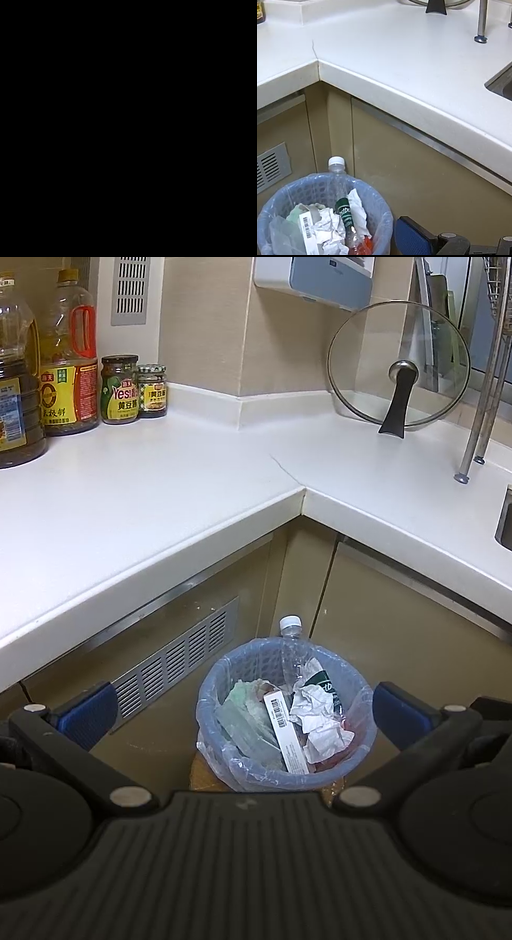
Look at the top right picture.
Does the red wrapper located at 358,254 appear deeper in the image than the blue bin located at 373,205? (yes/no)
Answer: no
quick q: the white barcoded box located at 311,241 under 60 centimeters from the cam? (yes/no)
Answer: yes
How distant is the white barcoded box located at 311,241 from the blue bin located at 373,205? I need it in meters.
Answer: approx. 0.143 meters
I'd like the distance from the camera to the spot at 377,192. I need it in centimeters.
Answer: approx. 53.7 centimeters
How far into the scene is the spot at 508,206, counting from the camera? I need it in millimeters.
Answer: approx. 329 millimeters
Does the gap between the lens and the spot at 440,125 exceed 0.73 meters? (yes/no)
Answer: no
